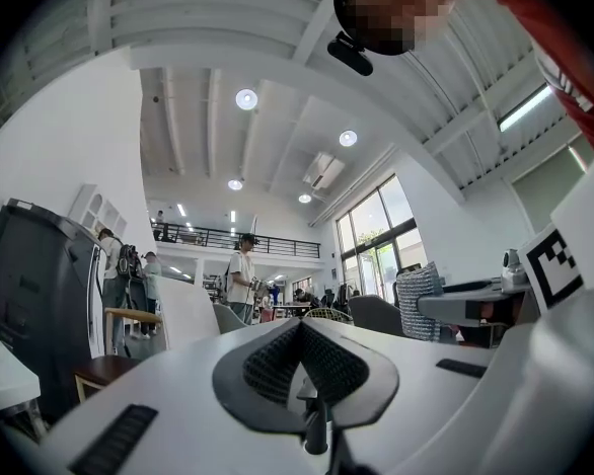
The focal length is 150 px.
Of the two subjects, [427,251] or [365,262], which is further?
[365,262]

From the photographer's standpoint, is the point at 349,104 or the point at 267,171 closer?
the point at 349,104

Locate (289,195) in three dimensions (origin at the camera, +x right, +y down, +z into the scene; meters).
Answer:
(-0.345, -1.888, 6.794)

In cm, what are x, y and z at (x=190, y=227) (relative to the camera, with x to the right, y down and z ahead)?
(-420.4, -42.5, 530.9)

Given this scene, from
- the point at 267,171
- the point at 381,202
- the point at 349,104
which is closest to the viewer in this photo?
the point at 349,104

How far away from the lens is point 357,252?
5277 mm

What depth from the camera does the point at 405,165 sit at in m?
3.329

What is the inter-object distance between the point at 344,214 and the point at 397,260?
9.803ft

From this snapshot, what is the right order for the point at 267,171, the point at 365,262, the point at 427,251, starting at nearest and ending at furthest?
the point at 427,251, the point at 365,262, the point at 267,171

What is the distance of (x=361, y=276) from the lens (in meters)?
4.959

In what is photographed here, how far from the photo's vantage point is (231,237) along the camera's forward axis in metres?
5.715

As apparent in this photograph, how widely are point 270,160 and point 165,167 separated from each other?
4.548 m

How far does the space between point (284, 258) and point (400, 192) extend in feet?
15.497

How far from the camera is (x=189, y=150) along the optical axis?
4716 mm

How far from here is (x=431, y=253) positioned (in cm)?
268.4

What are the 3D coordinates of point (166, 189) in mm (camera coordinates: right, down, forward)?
(-5303, -1990, 5011)

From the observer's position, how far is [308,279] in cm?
731.0

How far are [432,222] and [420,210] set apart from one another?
42.9 centimetres

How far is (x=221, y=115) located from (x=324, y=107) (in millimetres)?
3194

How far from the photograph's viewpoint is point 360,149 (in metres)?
4.481

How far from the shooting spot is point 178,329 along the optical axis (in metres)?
0.462

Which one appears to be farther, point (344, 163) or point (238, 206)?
point (238, 206)

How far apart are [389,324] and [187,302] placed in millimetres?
952
